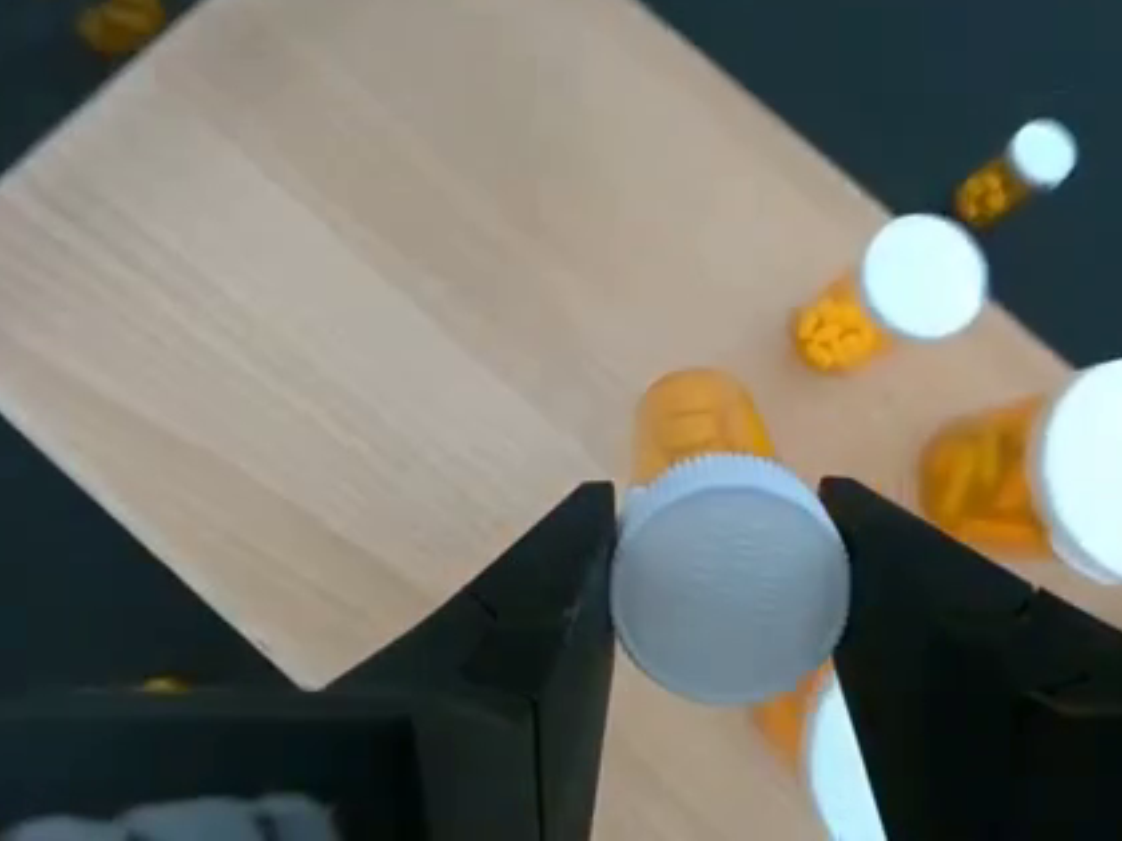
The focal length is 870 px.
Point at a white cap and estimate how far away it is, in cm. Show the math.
Position in the image: (727, 556)
Edges: (730, 455), (730, 703)
Apparent span = 703 − 455 = 248 px
Real span ≈ 2.7 cm
Depth = focal length × real span / apparent span = 870 × 2.7 / 248 = 9.5 cm
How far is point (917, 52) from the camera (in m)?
0.422
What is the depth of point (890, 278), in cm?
17.6
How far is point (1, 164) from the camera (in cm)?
36.7
